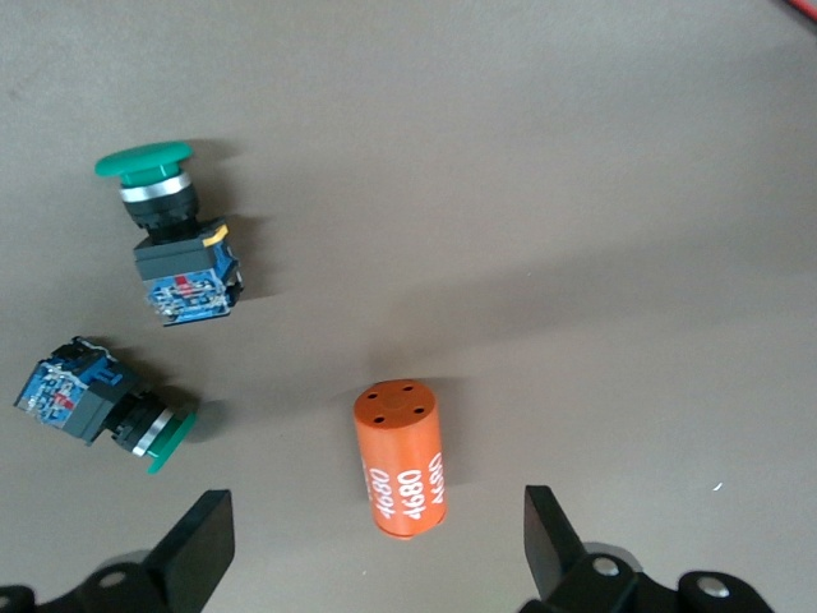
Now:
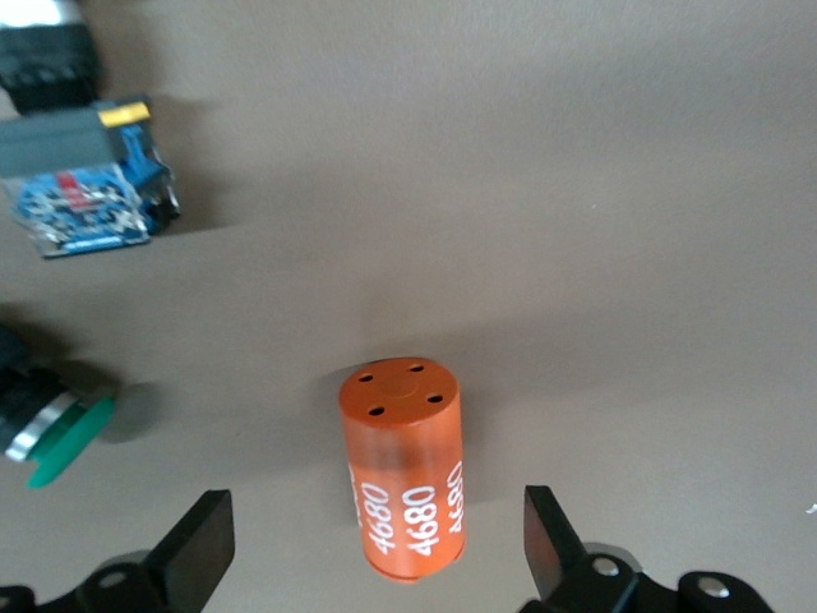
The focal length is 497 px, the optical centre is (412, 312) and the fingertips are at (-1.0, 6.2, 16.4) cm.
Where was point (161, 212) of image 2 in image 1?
[234, 290]
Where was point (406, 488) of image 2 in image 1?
[400, 471]
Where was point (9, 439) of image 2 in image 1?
[135, 442]
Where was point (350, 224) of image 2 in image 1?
[361, 291]
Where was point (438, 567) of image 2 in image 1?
[426, 528]
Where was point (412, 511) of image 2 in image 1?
[405, 487]
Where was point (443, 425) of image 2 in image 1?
[425, 428]
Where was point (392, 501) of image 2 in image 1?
[391, 480]
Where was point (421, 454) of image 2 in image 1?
[410, 448]
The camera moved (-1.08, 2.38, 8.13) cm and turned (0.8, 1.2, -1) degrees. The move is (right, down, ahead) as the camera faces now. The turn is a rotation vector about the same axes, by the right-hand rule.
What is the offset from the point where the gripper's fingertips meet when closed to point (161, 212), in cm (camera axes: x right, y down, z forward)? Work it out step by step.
Match in image 1: (234, 290)
Lens distortion: small
Corrected for the turn = (234, 290) rotated by (-0.8, -1.2, 1) degrees = (223, 294)
Parallax in y = 294 − 212 = 82 px
Pixels from centre = 294 − 312 = -18 px
Depth = (focal length × move down − pixels from centre × move ahead) / parallax = (497 × 2.38 − (-18) × 8.13) / 82 = (1182.86 − (-146.34)) / 82 = 1329.2 / 82 = 16.2 cm
Right of the camera = (x − centre x) × depth / focal length = (161 − 412) × 16.2 / 497 = -8.2 cm
Down from the camera = (y − centre y) × depth / focal length = (212 − 312) × 16.2 / 497 = -3.3 cm
Offset = (right, down, depth) − fingertips = (-8.2, -3.3, 16.2) − (-1.0, 6.2, 16.4) = (-7.2, -9.5, -0.2) cm
Would closing now pinch that exact spot? no
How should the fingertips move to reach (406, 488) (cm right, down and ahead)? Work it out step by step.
Match in image 1: (400, 471)
Lens distortion: small
Corrected for the turn = (400, 471) rotated by (-0.8, -1.2, 1) degrees = (387, 478)
Parallax in x = 387 − 406 = -19 px
Pixels from centre = 387 − 412 = -25 px
Depth = (focal length × move right − pixels from centre × move ahead) / parallax = (497 × (-1.08) − (-25) × 8.13) / (-19) = (-536.76 − (-203.25)) / (-19) = -333.51 / (-19) = 17.6 cm
Right of the camera = (x − centre x) × depth / focal length = (406 − 412) × 17.6 / 497 = -0.2 cm
Down from the camera = (y − centre y) × depth / focal length = (488 − 312) × 17.6 / 497 = 6.2 cm
Offset = (right, down, depth) − fingertips = (-0.2, 6.2, 17.6) − (-1.0, 6.2, 16.4) = (0.8, 0.0, 1.2) cm
Would closing now pinch that exact spot? maybe
